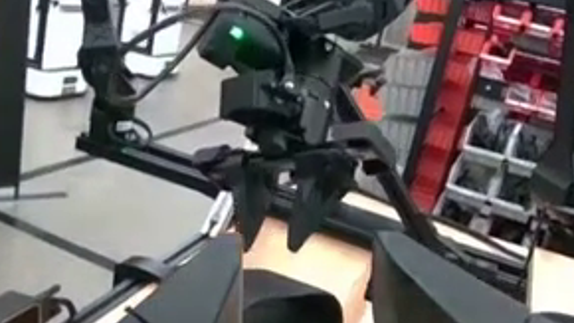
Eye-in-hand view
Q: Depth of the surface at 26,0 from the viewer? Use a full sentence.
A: From the viewpoint of this photo, the surface at 26,0 is 217.9 cm away.
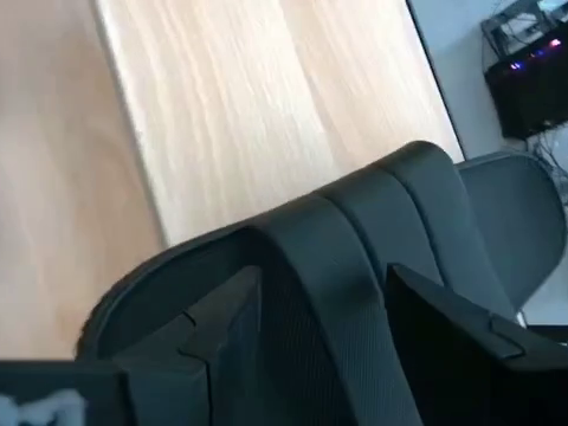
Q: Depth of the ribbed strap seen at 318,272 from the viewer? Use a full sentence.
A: From the viewpoint of this photo, the ribbed strap seen at 318,272 is 10.8 cm away.
